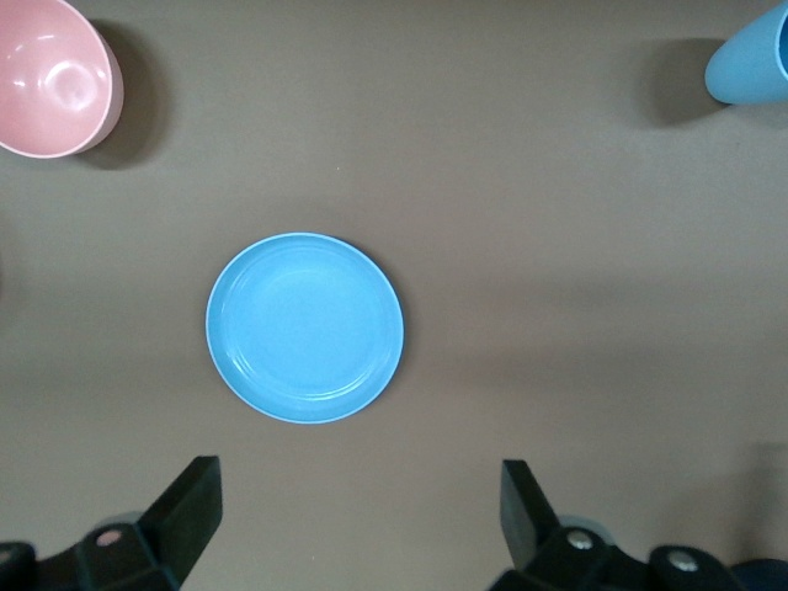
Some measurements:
Reaching the blue cup at (745,73) means the fingers travel 0.301 m right, 0.217 m up and 0.251 m forward.
Along the gripper's pointing direction, the blue plate at (304,331) lies ahead of the fingertips by 0.338 m.
The lateral correction needed for the blue plate at (304,331) is to the left.
